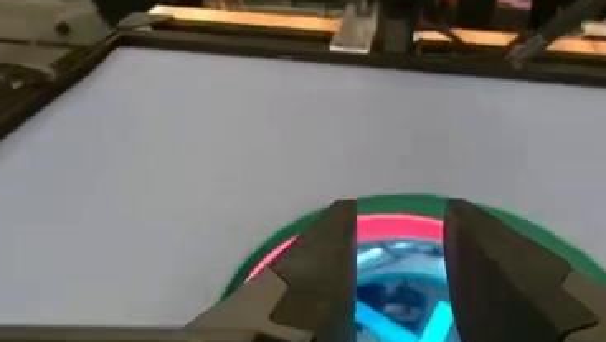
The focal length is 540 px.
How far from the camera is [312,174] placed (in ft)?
1.58

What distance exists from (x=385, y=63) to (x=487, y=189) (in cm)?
26.1

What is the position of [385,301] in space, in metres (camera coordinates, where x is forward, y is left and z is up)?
(0.323, -0.050, -0.077)

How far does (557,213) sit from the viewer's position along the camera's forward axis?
0.43 meters

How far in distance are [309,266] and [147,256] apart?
1.146 feet

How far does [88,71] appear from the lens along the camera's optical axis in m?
0.66

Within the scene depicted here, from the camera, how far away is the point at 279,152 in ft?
1.68

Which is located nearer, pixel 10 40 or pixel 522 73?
pixel 522 73

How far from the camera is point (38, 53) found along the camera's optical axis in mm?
2828

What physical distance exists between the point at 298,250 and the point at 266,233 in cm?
34.3

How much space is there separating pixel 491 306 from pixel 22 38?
11.046 feet

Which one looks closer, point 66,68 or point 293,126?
point 293,126

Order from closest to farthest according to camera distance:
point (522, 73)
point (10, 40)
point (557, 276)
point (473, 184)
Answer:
point (557, 276), point (473, 184), point (522, 73), point (10, 40)

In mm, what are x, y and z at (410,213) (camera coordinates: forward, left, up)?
(368, -75, -29)

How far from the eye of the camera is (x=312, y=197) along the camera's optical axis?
45.6cm

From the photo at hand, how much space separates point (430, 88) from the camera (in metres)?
0.62

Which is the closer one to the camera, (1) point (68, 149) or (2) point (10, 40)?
(1) point (68, 149)

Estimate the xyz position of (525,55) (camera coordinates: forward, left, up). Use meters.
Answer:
(0.625, -0.273, 0.141)

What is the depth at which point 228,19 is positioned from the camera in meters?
0.78

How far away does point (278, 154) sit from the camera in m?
0.51

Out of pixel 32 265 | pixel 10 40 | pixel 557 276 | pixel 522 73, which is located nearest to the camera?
pixel 557 276

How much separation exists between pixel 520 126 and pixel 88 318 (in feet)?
1.42

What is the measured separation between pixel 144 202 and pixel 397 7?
0.37 m
